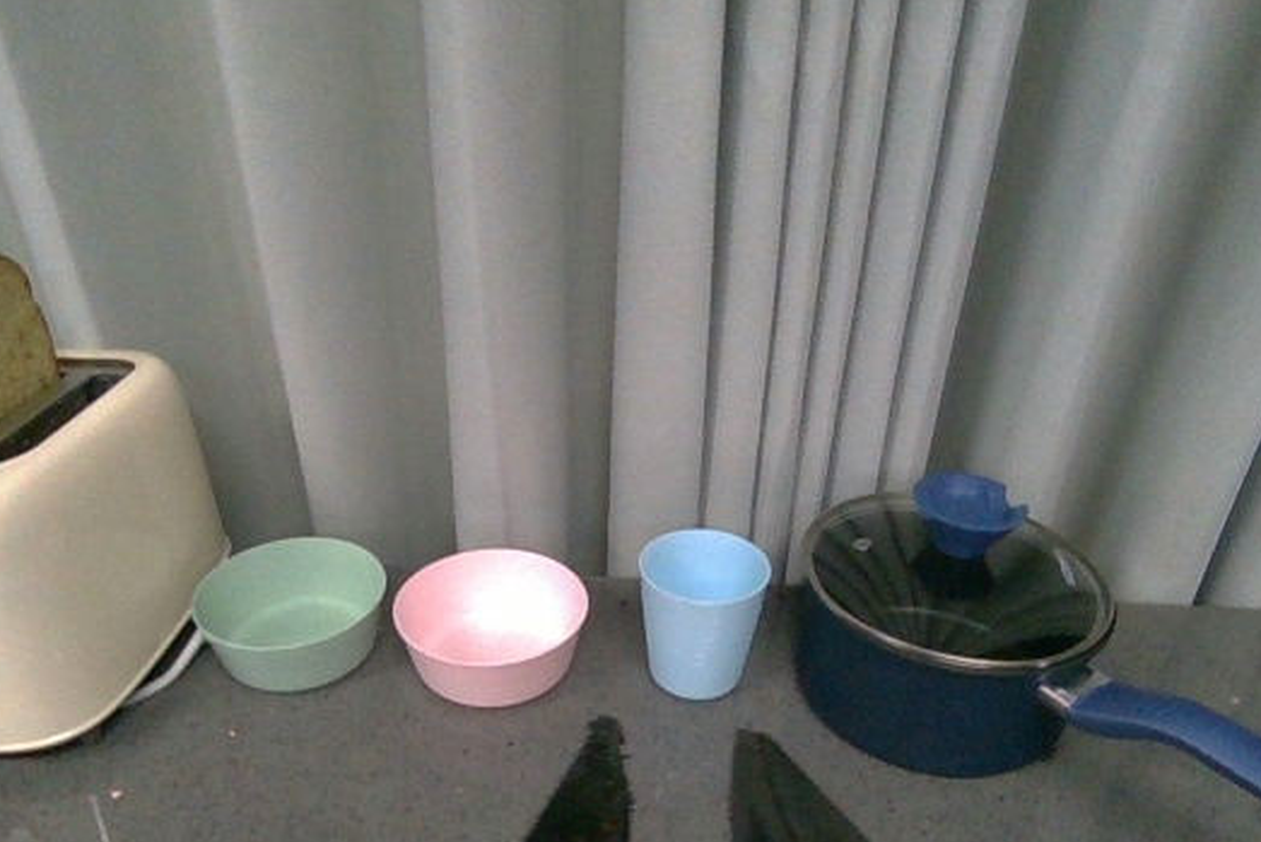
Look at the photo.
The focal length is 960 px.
Input: If this photo were flipped top-to-bottom, on which side of centre would the toaster be: right or left?
Output: left
Input: After a horizontal flip of this frame, like a selfie preview, where would the toaster appear: right or left?
Output: right
